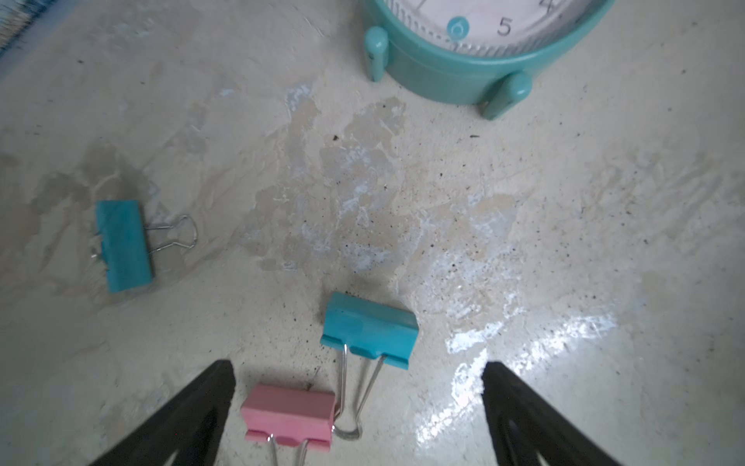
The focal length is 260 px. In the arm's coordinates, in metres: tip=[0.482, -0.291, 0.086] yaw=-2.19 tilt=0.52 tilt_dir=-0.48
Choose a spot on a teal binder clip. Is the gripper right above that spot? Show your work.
Teal binder clip: pixel (368, 329)
Where the gripper would land: (367, 330)
Error right in the image: about 0.001 m
Error up in the image: about 0.001 m
Image right, in the arm's axes = (cos(yaw), sin(yaw)) = (cos(-2.19), sin(-2.19)) = (-0.580, -0.814)
Image up, in the arm's axes = (-sin(yaw), cos(yaw)) = (0.814, -0.580)
Move = error right * image right + error up * image up = 0.001 * (-0.580, -0.814) + 0.001 * (0.814, -0.580) = (0.000, -0.001) m
Target = tip + move = (0.482, -0.291) + (0.000, -0.001) = (0.482, -0.292) m
Length of the move = sqrt(0.000^2 + (-0.001)^2) = 0.001 m
Lined up (within 0.02 m)? 0.001 < 0.02, so yes
